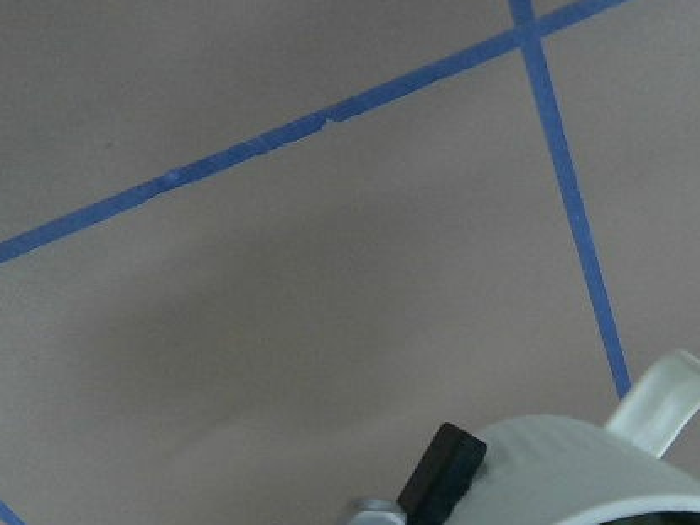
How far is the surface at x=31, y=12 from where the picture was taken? 352mm
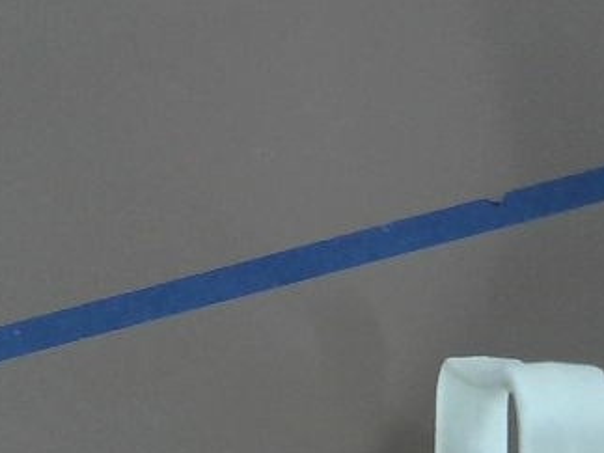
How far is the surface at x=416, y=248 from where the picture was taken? 256mm
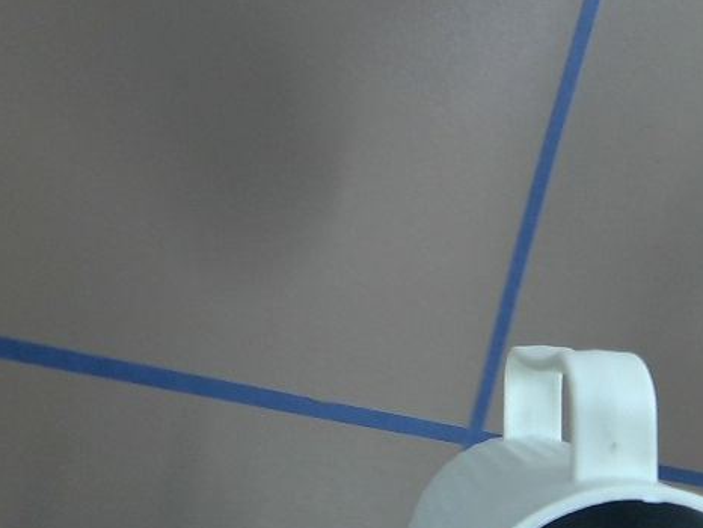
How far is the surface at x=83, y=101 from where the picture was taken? 321mm
